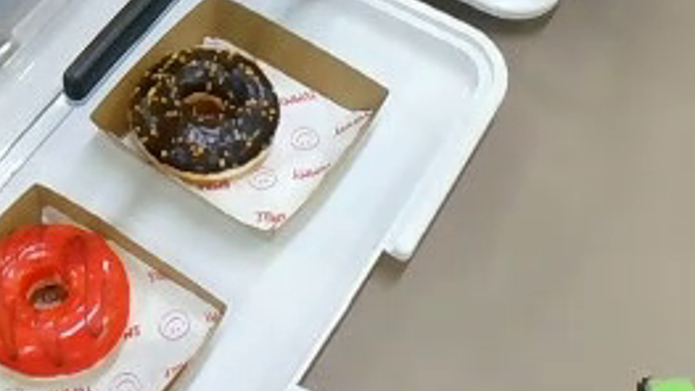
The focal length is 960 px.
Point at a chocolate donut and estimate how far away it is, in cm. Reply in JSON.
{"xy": [202, 109], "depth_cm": 59.5}
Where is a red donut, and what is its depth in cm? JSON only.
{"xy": [51, 289], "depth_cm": 52.0}
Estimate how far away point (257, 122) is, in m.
0.591
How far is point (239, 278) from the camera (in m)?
0.550
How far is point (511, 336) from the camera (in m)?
0.553
